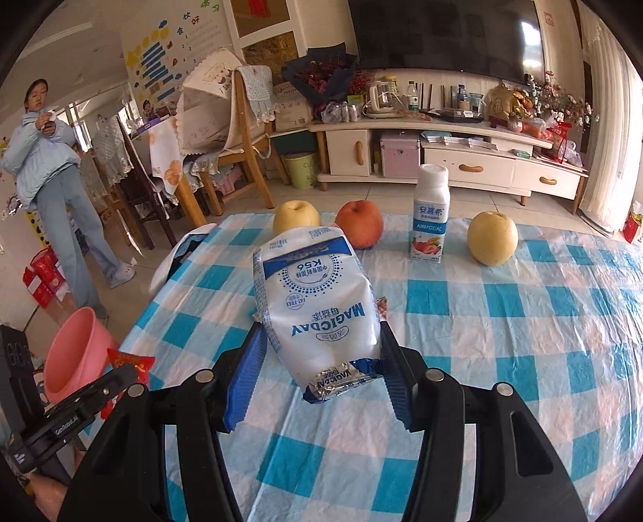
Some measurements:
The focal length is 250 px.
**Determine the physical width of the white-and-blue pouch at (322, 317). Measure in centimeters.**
5.4 centimetres

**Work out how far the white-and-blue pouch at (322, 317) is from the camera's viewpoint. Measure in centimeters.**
10.8 centimetres

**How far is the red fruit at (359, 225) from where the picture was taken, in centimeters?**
35.1 centimetres

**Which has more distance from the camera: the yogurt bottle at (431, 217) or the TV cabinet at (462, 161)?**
the TV cabinet

